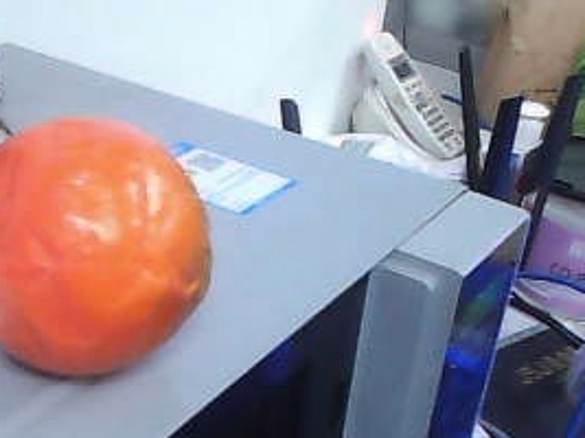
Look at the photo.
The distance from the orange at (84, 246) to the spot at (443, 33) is 1.09 m.
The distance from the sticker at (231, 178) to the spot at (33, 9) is 0.34 m.
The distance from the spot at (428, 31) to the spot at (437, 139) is 0.28 m.
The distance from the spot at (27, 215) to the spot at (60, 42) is 0.50 m.
